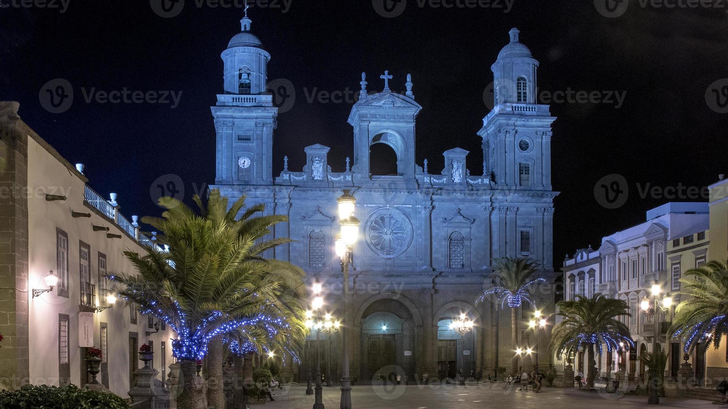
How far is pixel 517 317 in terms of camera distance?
63.2 metres

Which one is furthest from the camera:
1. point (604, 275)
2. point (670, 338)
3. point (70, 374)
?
point (604, 275)

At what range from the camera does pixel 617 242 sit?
204ft

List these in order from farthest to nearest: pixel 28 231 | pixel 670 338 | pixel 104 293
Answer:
pixel 670 338 → pixel 104 293 → pixel 28 231

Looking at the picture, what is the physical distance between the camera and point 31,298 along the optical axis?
2155 centimetres

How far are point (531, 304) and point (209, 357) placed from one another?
42209 mm

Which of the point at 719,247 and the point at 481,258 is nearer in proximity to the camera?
the point at 719,247

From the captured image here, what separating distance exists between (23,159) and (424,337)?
4708 centimetres

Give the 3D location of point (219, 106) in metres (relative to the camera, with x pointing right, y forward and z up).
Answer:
(-10.62, 63.75, 7.20)

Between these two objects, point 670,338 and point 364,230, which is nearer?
point 670,338

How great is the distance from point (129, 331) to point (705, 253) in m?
31.5

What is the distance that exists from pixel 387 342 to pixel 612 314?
2274 cm

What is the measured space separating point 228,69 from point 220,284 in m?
43.2

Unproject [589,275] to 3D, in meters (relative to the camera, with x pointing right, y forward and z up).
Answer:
(17.68, 68.12, -5.59)

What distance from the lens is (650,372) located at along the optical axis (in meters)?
38.3

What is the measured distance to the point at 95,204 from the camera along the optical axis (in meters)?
31.2

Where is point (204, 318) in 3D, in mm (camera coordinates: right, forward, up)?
(-4410, 24031, -3165)

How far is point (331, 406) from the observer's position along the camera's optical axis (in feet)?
119

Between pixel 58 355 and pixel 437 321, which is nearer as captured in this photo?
pixel 58 355

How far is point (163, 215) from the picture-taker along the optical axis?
87.2 ft

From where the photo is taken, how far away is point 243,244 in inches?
963

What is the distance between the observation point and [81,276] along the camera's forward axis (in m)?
27.7

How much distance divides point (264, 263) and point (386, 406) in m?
10.6
